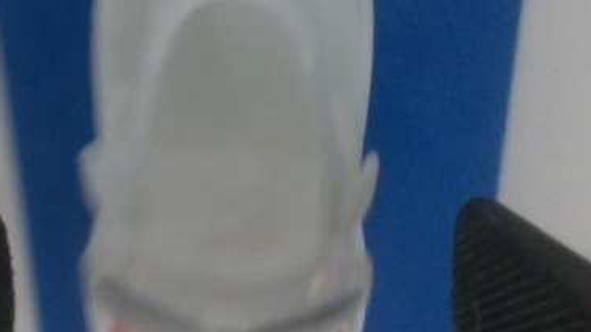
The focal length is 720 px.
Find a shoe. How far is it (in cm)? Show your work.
Pixel: (229, 84)
Endpoints: (93, 101), (367, 101)
Size in the image = 367 - 93 = 274 px
Real size ≈ 6.4 cm
Depth = focal length * real size / size in the image = 720 * 6.4 / 274 = 16.8 cm
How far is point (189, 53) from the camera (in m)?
0.162
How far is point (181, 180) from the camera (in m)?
0.172
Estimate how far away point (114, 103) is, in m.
0.169
